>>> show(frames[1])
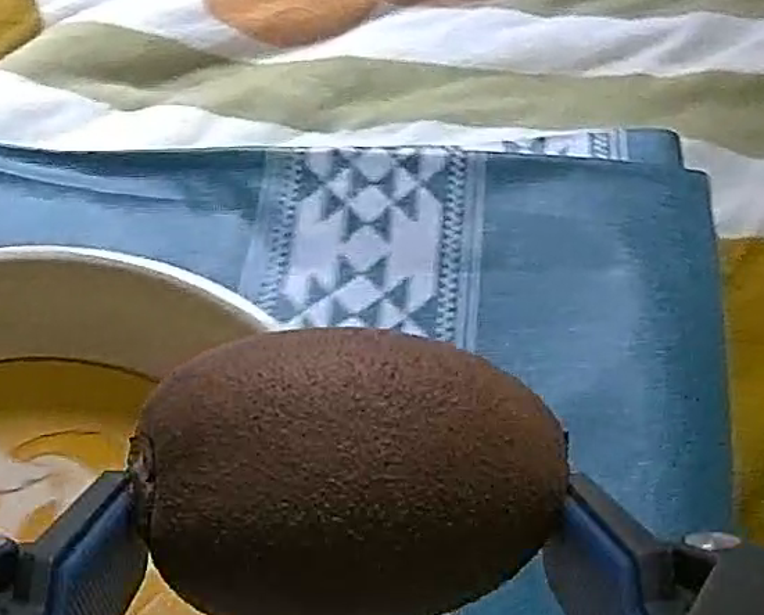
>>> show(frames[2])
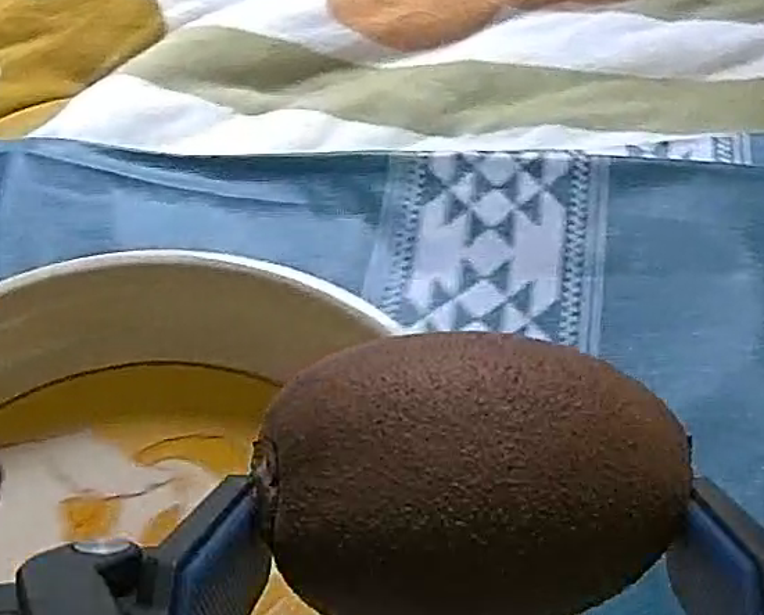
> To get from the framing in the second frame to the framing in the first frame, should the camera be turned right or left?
right
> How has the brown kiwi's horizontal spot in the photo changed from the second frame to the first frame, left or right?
left
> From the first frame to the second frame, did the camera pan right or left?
left
